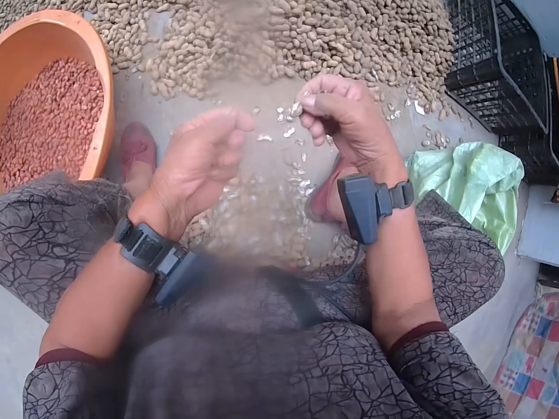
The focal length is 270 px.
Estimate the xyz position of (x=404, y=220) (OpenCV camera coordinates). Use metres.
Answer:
(0.139, 0.013, 0.279)

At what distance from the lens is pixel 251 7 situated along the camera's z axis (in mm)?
509

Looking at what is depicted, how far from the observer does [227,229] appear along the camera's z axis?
1.923ft

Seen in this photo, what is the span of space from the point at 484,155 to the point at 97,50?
2.694ft

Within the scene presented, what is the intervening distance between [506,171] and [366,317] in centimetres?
48.7

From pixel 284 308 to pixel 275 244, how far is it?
30.8 cm

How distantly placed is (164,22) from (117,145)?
33.5cm

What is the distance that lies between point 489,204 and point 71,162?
3.411 ft

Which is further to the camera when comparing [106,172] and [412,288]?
[106,172]

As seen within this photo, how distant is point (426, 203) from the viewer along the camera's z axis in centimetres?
50.1

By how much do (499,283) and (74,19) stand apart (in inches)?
34.50

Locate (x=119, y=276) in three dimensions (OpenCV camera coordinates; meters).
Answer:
(-0.132, 0.058, 0.194)

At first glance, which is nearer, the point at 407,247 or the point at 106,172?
the point at 407,247

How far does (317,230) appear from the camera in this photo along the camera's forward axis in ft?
2.16

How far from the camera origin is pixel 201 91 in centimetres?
56.1

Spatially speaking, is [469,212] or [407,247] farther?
[469,212]

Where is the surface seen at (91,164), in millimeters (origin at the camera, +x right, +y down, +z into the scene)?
(-302, -70, 358)

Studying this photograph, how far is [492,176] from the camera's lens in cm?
47.3

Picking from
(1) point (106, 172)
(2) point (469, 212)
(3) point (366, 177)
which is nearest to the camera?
(3) point (366, 177)

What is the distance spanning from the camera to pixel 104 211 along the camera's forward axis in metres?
0.30

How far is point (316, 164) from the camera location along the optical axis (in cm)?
64.1

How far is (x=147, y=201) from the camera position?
209 mm

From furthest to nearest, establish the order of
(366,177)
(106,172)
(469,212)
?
(106,172) > (469,212) > (366,177)
